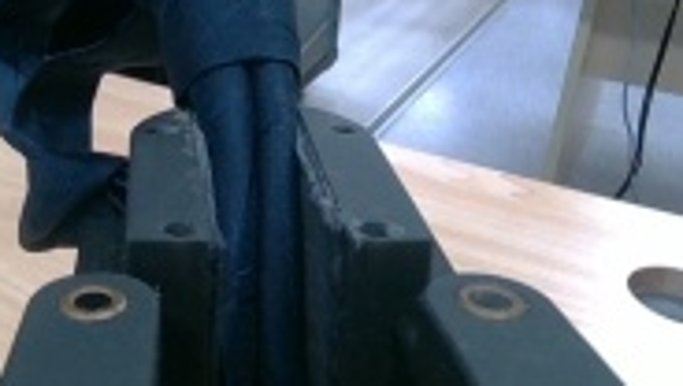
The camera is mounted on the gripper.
the depth at pixel (573,194)? approx. 0.539 metres
the depth at pixel (239,369)? approx. 0.091 metres
the depth at pixel (243,332)? approx. 0.092 metres
the depth at pixel (540,64)? approx. 2.497 metres
the depth at pixel (670,313)? approx. 0.446 metres
the depth at pixel (298,124)? approx. 0.101 metres
At what distance from the camera does pixel (666,276) appear? approx. 0.476 metres
what's the real distance pixel (573,194) to pixel (540,64) approx. 2.039 metres
